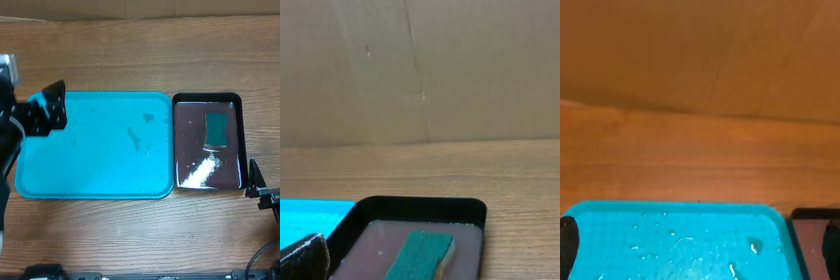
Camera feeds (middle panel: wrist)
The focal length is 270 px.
Q1. What is the separation between the fingertips and the basin @ 358,218?
A1. About 12.7 inches

